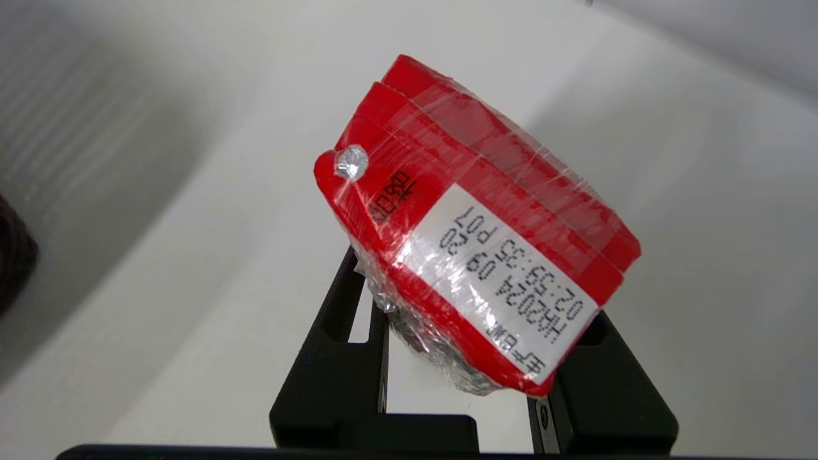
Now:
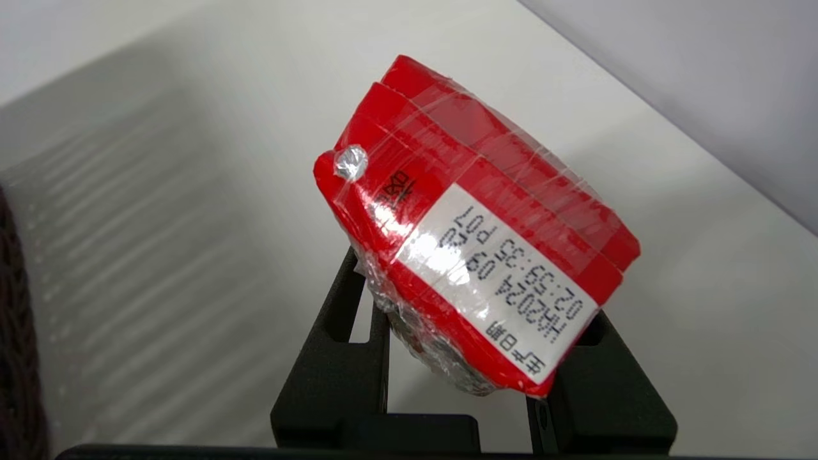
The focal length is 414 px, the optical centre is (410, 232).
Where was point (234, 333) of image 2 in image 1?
[73, 83]
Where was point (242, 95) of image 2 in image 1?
out of view
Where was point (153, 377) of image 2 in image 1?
[29, 119]
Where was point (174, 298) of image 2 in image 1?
[27, 81]
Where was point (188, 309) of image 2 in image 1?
[40, 83]
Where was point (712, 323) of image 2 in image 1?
out of view
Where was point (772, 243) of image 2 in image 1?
out of view
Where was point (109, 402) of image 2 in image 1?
[6, 138]
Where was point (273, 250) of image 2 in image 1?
[85, 37]
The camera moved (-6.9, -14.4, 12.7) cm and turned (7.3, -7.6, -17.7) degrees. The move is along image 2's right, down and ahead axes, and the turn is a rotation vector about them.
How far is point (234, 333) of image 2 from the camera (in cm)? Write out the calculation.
Match in image 1: (73, 83)
Lens distortion: small
With the camera's turn undone = (73, 83) rotated by (-7.3, 7.6, 17.7) degrees = (212, 75)
Disparity in y = 75 - 333 = -258 px
Pixels from centre = 75 - 232 = -157 px
Depth = (focal length * move down - pixels from centre * move ahead) / disparity = (414 * (-14.4) - (-157) * 12.7) / (-258) = (-5961.6 - (-1993.9)) / (-258) = -3967.7 / (-258) = 15.4 cm
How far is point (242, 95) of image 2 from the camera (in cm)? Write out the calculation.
Match in image 1: out of view, so can't triangulate
Depth: about 21.3 cm
